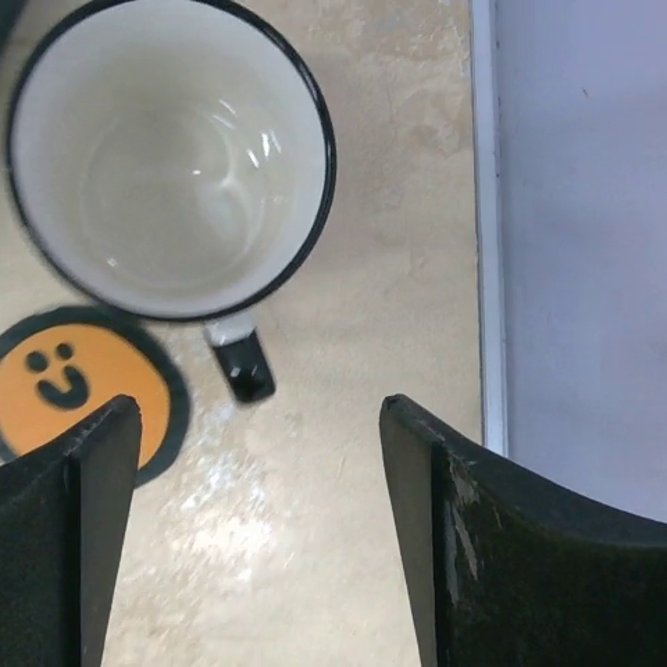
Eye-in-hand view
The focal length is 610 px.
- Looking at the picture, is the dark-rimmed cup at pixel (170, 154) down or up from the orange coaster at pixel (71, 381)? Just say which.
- up
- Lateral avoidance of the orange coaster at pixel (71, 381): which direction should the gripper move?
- right
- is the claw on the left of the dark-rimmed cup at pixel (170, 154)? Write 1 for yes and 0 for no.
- 0
